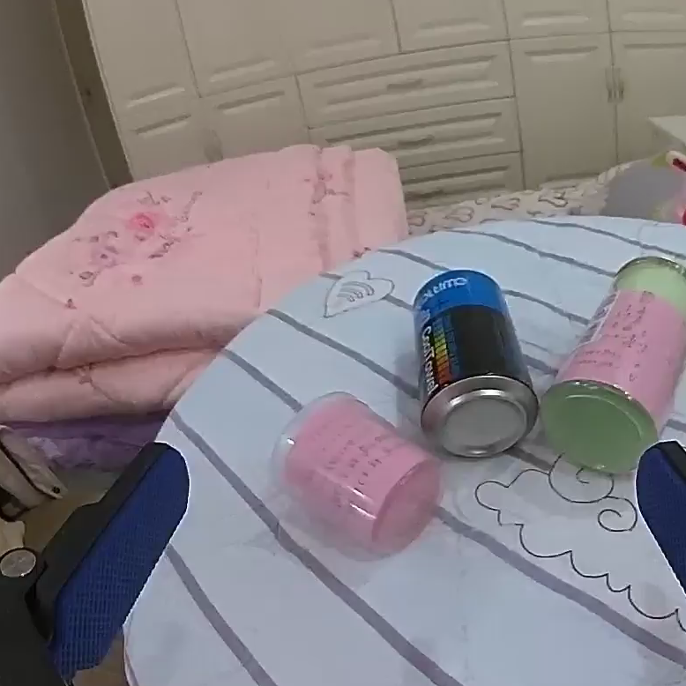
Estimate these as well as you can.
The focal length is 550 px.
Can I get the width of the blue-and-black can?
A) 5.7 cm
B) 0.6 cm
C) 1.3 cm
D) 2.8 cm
A)
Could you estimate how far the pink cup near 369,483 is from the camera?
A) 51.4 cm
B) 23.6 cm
B)
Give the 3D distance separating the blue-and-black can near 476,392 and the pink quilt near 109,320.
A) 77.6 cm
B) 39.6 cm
A)
